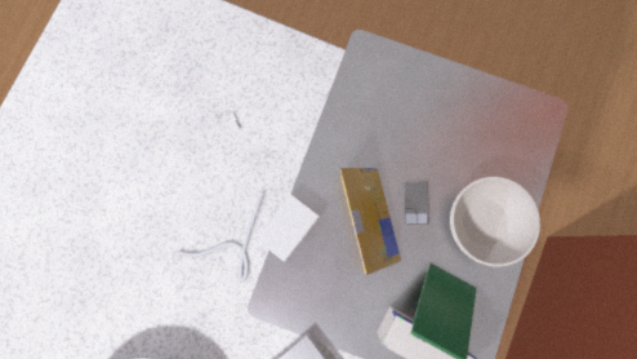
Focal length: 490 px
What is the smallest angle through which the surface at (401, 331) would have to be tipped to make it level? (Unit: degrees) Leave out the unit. 0
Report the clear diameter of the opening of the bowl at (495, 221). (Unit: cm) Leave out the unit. 9.6
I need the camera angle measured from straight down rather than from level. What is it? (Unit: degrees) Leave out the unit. 8
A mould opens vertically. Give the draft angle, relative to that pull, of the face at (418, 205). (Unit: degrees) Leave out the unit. 90
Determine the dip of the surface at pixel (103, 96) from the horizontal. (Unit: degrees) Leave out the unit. 0
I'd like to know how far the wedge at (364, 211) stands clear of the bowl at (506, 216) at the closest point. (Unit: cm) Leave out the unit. 6.8
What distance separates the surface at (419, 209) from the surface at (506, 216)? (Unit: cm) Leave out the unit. 10.6
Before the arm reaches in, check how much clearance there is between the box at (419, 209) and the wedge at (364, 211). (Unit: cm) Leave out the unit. 1.5
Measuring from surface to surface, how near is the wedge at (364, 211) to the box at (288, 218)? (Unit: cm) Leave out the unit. 3.6
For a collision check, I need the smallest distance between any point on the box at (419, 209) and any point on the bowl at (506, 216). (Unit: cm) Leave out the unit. 2.8
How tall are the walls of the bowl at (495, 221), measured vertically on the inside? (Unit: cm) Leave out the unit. 4.1
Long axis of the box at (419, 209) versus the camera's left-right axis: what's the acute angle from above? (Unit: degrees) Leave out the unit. 90
